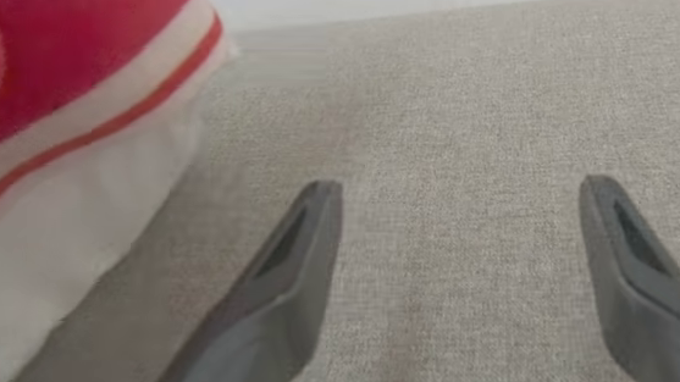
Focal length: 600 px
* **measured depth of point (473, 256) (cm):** 16.9
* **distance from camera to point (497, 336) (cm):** 14.9
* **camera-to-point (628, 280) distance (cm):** 8.0
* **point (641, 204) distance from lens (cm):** 16.4
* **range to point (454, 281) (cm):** 16.4
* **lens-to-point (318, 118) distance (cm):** 24.4
